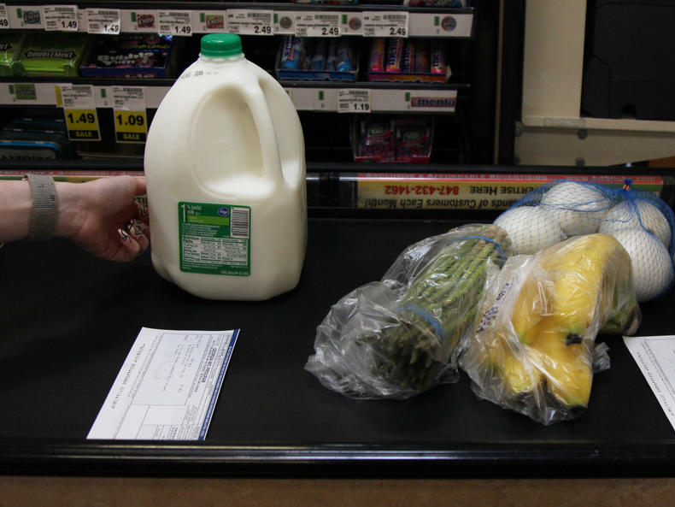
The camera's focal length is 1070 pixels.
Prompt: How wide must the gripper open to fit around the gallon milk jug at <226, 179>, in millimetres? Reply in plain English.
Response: The real width of the gallon milk jug at <226, 179> is roughly 154 mm.

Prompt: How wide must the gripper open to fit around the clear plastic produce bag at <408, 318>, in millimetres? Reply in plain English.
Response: The real width of the clear plastic produce bag at <408, 318> is roughly 117 mm.

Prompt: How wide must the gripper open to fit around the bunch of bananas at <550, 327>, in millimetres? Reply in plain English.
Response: The real width of the bunch of bananas at <550, 327> is roughly 115 mm.

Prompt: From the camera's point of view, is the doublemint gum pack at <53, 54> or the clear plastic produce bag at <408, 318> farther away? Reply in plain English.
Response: Of the clear plastic produce bag at <408, 318> and the doublemint gum pack at <53, 54>, the one with the larger depth is the doublemint gum pack.

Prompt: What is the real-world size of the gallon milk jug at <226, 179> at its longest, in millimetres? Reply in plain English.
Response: A ruler laid along the gallon milk jug at <226, 179> would read about 260 mm.

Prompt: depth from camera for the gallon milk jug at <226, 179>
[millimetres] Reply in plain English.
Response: The gallon milk jug at <226, 179> has a depth from the camera of 1054 mm.

